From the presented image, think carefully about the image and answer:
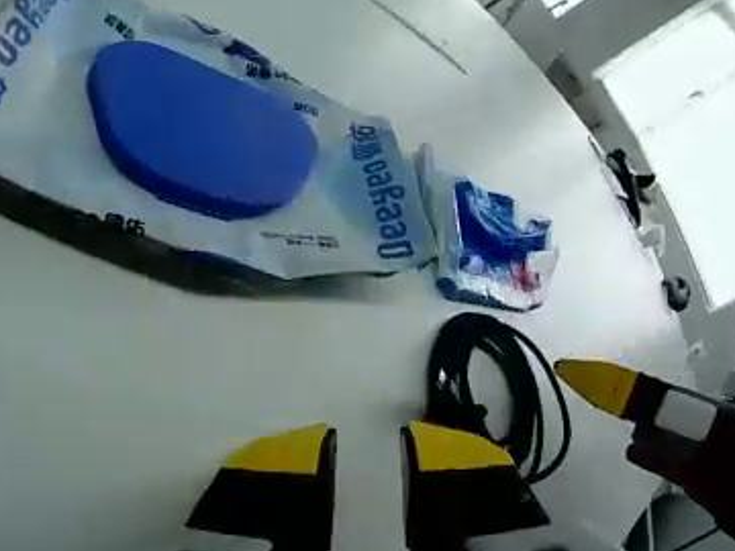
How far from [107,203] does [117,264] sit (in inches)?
0.79

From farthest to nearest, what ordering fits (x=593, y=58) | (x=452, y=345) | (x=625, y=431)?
(x=593, y=58) > (x=625, y=431) > (x=452, y=345)

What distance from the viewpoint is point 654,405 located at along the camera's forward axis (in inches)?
7.21

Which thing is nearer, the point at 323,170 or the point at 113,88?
the point at 113,88

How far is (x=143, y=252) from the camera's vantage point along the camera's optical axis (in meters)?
0.13

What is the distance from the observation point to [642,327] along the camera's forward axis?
67.5 cm

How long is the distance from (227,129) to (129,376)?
0.10m

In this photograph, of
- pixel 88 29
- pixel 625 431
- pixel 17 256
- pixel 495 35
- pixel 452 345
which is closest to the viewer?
pixel 17 256

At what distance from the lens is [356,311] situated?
192 millimetres

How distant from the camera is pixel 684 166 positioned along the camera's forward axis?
1.99 meters

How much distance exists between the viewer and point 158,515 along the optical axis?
10.0cm

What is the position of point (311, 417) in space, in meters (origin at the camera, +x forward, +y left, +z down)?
(0.153, 0.021, 0.053)

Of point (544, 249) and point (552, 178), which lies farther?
point (552, 178)

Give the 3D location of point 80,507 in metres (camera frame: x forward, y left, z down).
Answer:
(0.085, 0.077, 0.065)

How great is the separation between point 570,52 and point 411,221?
10.536 feet

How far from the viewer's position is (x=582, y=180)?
2.604 feet

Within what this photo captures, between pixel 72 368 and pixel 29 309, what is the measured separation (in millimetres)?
21

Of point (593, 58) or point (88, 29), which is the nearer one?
point (88, 29)

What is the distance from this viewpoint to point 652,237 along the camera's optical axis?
4.508ft

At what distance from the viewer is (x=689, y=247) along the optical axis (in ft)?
6.30

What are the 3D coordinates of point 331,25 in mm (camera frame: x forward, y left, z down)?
(292, 28, -192)

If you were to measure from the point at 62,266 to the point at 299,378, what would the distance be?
92 mm

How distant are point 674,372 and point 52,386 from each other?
116.9cm
